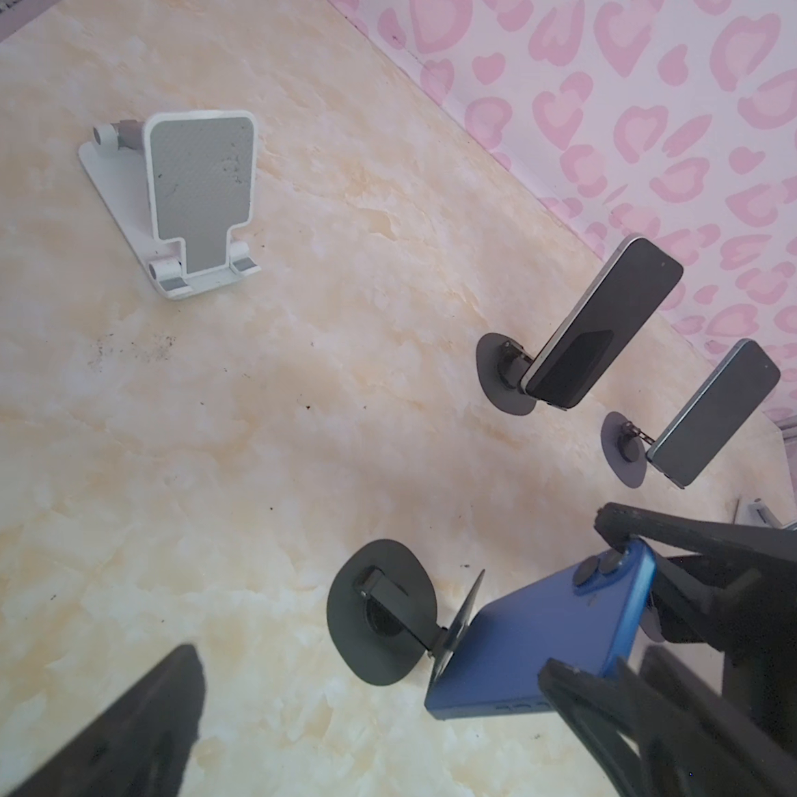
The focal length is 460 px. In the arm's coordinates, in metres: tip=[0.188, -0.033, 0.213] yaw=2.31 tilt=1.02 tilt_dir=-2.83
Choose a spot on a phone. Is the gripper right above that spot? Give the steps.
Phone: at (543, 633)
Going straight down, the gripper lands at: (197, 648)
Error right in the image ≈ 0.110 m
Error up in the image ≈ 0.007 m
Image right, in the arm's axes = (cos(yaw), sin(yaw)) = (cos(2.31), sin(2.31)) = (-0.674, 0.739)
Image up, in the arm's axes = (-sin(yaw), cos(yaw)) = (-0.739, -0.674)
Move = error right · image right + error up · image up = 0.110 · (-0.674, 0.739) + 0.007 · (-0.739, -0.674) = (-0.079, 0.077) m
New position = tip + move = (0.188, -0.033) + (-0.079, 0.077) = (0.109, 0.044) m
Distance to move = √((-0.079)² + 0.077²) = 0.110 m
Lined up (within 0.02 m)? 0.110 ≥ 0.02, so no
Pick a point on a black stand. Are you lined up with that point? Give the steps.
Black stand: at (379, 623)
Going straight down, the gripper lands at: (197, 648)
Error right in the image ≈ 0.113 m
Error up in the image ≈ 0.012 m
Image right, in the arm's axes = (cos(yaw), sin(yaw)) = (cos(2.31), sin(2.31)) = (-0.674, 0.739)
Image up, in the arm's axes = (-sin(yaw), cos(yaw)) = (-0.739, -0.674)
Move = error right · image right + error up · image up = 0.113 · (-0.674, 0.739) + 0.012 · (-0.739, -0.674) = (-0.085, 0.075) m
New position = tip + move = (0.188, -0.033) + (-0.085, 0.075) = (0.103, 0.042) m
Distance to move = √((-0.085)² + 0.075²) = 0.113 m
Lined up (within 0.02 m)? 0.113 ≥ 0.02, so no
